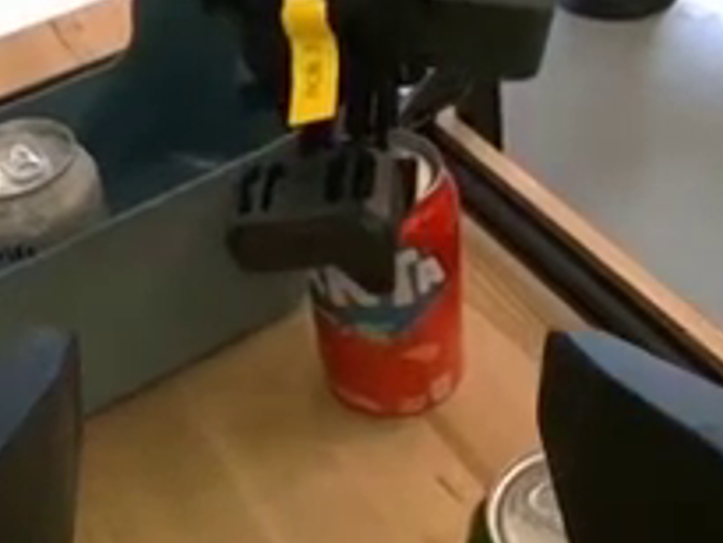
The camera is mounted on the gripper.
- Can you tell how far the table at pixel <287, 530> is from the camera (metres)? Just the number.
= 0.492
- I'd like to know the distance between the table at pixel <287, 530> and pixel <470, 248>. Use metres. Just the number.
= 0.190
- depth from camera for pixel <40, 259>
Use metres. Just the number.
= 0.448
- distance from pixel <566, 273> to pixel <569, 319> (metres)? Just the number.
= 0.024
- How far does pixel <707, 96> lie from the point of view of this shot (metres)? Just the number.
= 2.099
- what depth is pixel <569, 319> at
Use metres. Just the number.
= 0.570
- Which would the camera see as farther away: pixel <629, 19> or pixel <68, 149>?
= pixel <629, 19>
